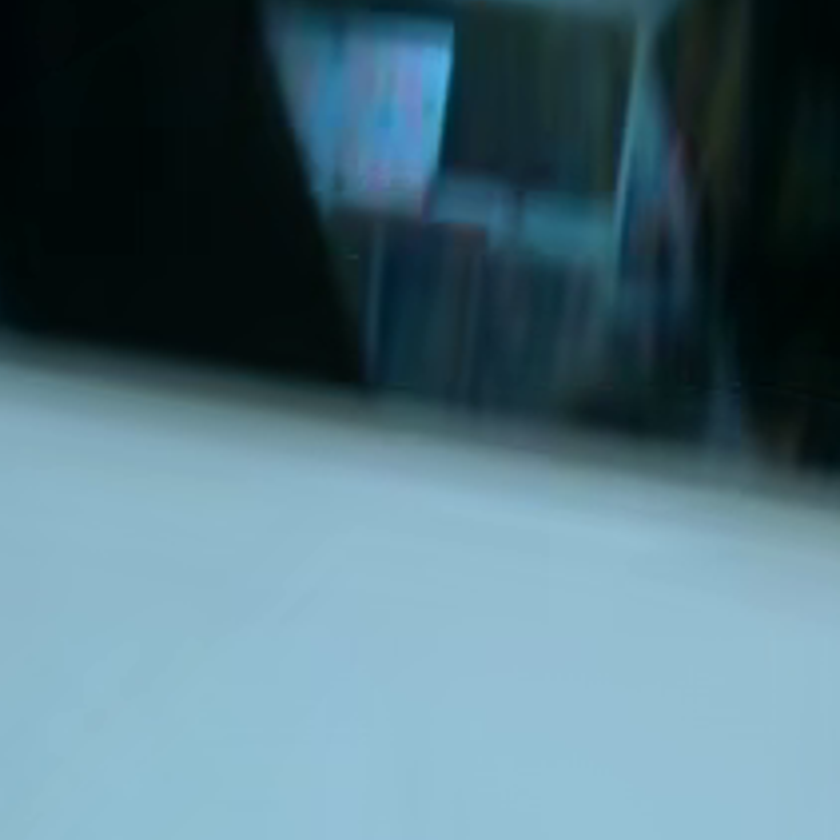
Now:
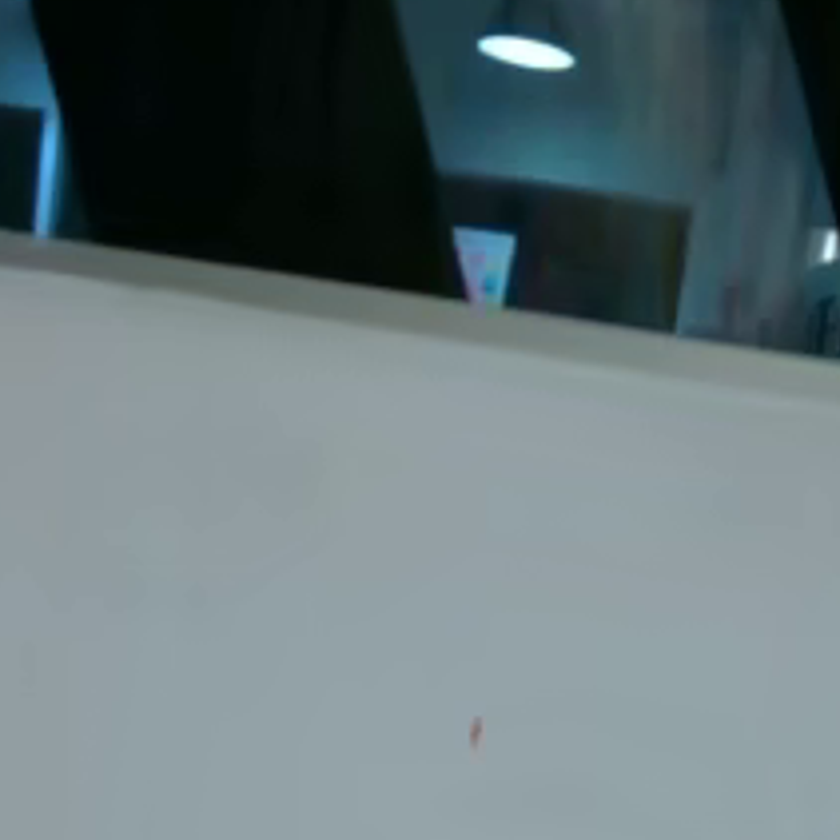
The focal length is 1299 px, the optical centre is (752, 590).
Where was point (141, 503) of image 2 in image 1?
[88, 612]
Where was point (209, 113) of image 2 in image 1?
[122, 233]
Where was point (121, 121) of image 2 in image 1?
[38, 238]
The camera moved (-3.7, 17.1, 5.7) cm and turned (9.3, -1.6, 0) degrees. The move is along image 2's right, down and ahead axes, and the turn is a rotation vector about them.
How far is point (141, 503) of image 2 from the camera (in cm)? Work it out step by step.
Same point in image 1: (88, 612)
Lens distortion: small
Corrected for the turn = (88, 612) rotated by (-9.3, 1.6, 0) degrees = (123, 824)
Shift in y = 824 - 503 = 321 px
Pixels from centre = 824 - 590 = 234 px
Depth = (focal length * move down - pixels from centre * move ahead) / shift = (1299 * 17.1 - 234 * 5.7) / 321 = (22212.9 - 1333.8) / 321 = 20879.1 / 321 = 65.0 cm
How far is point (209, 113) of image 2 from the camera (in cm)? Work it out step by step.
Same point in image 1: (122, 233)
Lens distortion: small
Corrected for the turn = (122, 233) rotated by (-9.3, 1.6, 0) degrees = (184, 455)
Shift in y = 455 - 113 = 342 px
Pixels from centre = 455 - 590 = -135 px
Depth = (focal length * move down - pixels from centre * move ahead) / shift = (1299 * 17.1 - (-135) * 5.7) / 342 = (22212.9 - (-769.5)) / 342 = 22982.4 / 342 = 67.2 cm
